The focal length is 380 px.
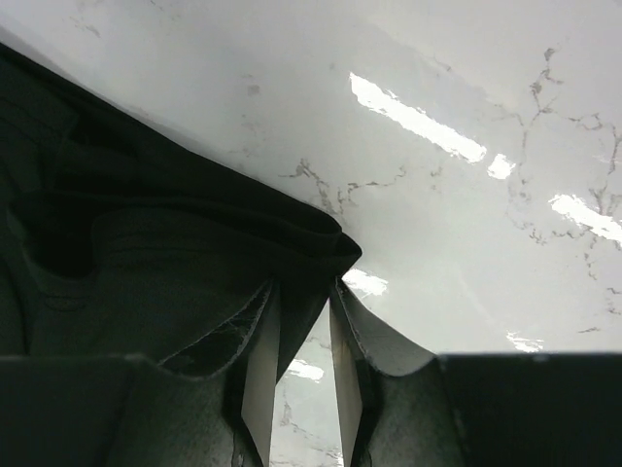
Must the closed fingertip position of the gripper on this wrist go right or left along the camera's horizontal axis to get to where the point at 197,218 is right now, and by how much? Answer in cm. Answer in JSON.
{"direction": "left", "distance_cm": 3.8}

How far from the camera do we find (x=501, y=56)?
0.387ft

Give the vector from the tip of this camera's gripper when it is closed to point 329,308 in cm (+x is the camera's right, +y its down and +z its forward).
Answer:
(1.0, 0.9, 0.5)

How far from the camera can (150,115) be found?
0.123 meters

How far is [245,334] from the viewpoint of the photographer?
91 mm

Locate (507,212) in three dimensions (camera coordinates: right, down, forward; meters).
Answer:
(0.075, -0.008, 0.142)

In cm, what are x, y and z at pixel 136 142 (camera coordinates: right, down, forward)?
(-5.7, -3.0, 12.5)

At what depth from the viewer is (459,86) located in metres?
0.121

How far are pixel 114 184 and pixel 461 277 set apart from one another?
13.6cm

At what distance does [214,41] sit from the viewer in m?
0.114

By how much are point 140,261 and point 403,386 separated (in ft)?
0.408

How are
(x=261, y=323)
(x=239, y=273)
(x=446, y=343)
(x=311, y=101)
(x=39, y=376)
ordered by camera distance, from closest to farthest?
1. (x=39, y=376)
2. (x=261, y=323)
3. (x=311, y=101)
4. (x=239, y=273)
5. (x=446, y=343)

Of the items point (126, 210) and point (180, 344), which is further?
point (180, 344)

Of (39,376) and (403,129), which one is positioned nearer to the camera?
(39,376)

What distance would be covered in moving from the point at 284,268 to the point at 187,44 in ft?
0.269

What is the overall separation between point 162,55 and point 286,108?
0.133 ft

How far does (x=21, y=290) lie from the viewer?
0.151m

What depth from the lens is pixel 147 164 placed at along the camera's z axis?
12.8cm

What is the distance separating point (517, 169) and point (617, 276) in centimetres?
7.1

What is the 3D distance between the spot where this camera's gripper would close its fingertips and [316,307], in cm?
1.2

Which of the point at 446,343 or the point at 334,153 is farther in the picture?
the point at 446,343

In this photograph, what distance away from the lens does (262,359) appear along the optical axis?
9.4 cm

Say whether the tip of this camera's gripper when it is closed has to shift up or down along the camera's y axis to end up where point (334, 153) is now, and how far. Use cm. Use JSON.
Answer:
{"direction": "up", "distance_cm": 4.8}

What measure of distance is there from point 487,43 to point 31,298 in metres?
0.191

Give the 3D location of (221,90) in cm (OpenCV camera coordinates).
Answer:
(-2.8, -4.6, 12.0)

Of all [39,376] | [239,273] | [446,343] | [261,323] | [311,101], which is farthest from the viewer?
[446,343]

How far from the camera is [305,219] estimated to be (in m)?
0.139
